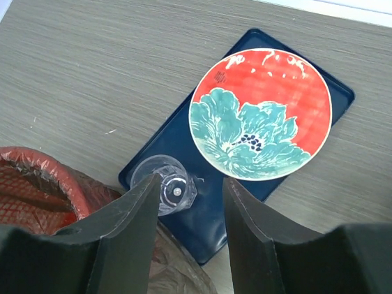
In terms of distance to the camera, which is greater: the spot at (113, 7) or the dark blue tray near (201, 220)? Answer: The spot at (113, 7)
In terms of distance to the camera, which is greater: the spot at (381, 120) or the spot at (130, 244)? Answer: The spot at (381, 120)
In terms of distance to the camera, which is greater: the spot at (177, 221) or the spot at (11, 115)? Answer: The spot at (11, 115)
If you stretched a string from the dark blue tray near (201, 220) straight to the spot at (130, 244), how long would it be? Answer in cm. Answer: Approx. 36.1 cm
